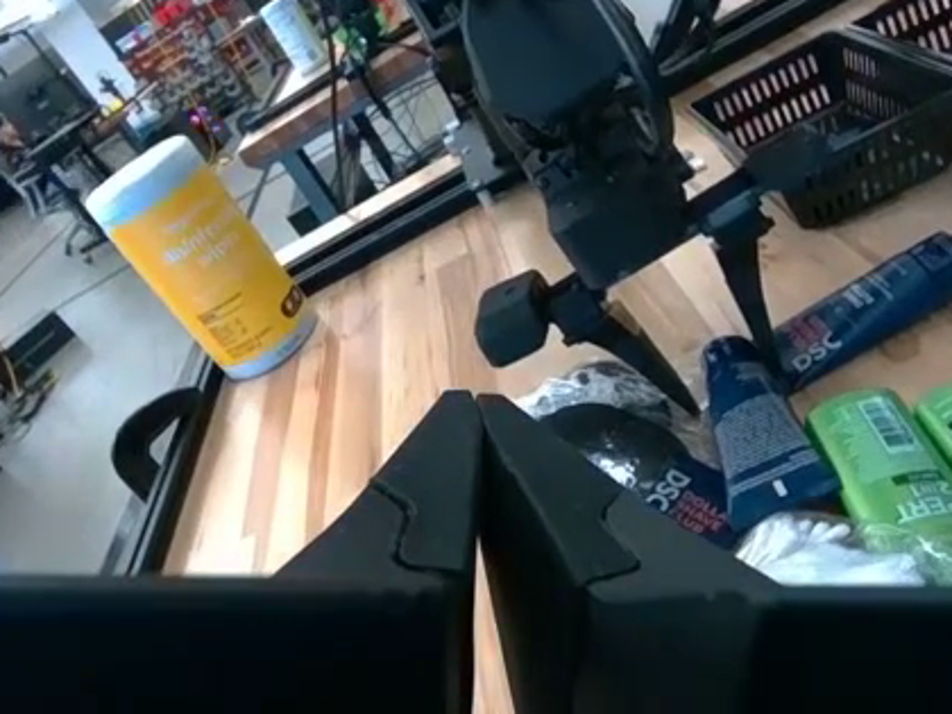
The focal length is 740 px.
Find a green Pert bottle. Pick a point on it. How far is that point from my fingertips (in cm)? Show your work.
Where the fingertips would meet: at (479, 441), depth ≈ 11.0 cm
Green Pert bottle: at (907, 495), depth ≈ 26.2 cm
Ahead = object depth - fingertip depth = 26.2 - 11.0 = 15.2 cm
Right of the fingertips ≈ 16.9 cm
Down from the fingertips ≈ 4.7 cm
Distance = √(ahead² + right² + down²) = √(15.2² + 16.9² + 4.7²) = 23.2 cm
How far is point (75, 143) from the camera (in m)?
5.422
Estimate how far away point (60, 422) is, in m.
3.718
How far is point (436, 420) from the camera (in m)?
0.094
